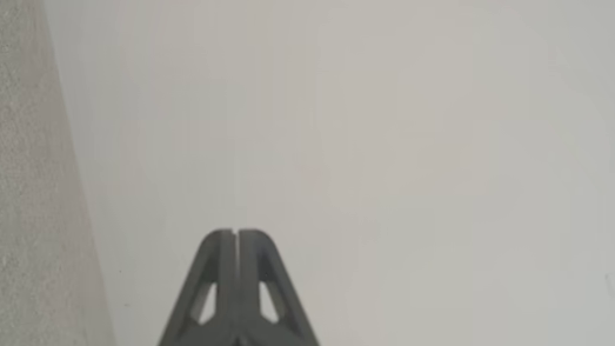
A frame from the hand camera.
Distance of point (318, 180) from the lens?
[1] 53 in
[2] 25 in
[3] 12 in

[2] 25 in

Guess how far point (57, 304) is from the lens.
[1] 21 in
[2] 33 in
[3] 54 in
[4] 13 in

[4] 13 in

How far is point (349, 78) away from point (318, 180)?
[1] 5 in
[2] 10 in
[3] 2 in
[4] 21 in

[1] 5 in

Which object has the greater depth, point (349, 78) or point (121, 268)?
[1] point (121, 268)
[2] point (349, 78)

[1] point (121, 268)

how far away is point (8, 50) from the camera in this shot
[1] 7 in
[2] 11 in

[2] 11 in

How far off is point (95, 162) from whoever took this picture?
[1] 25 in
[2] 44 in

[1] 25 in

